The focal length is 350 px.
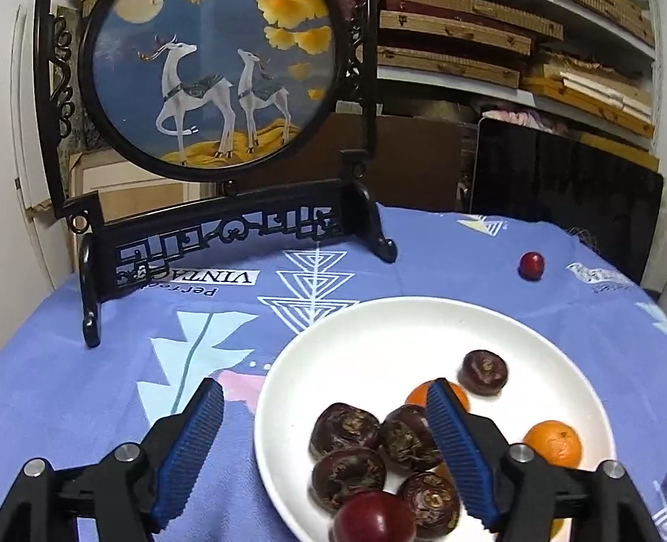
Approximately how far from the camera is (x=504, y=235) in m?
0.558

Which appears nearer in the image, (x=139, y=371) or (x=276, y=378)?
(x=276, y=378)

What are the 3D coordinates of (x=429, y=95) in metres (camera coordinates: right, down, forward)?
(0.341, -0.631, 1.088)

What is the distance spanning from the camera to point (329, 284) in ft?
1.310

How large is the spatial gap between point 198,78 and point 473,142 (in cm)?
100.2

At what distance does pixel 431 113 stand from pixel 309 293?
0.995m

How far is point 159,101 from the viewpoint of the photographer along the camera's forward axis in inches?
11.59

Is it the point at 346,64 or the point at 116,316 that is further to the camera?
the point at 346,64

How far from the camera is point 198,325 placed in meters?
0.318

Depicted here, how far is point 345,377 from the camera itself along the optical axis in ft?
0.837

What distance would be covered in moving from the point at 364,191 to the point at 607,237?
1229 mm

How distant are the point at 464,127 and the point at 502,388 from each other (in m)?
1.039

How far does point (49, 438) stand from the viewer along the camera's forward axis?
0.178 meters

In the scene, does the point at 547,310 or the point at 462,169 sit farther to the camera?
the point at 462,169

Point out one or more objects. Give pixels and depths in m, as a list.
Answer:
- blue patterned cloth [47,405]: 0.205 m
- whole orange mandarin [553,443]: 0.160 m
- dark red plum [374,528]: 0.120 m
- white plate [536,376]: 0.250 m
- small red fruit [532,265]: 0.418 m

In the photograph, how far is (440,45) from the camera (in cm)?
95.7

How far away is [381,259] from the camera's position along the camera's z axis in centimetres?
46.2

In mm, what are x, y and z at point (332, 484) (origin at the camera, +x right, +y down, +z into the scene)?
(0, 109, 153)
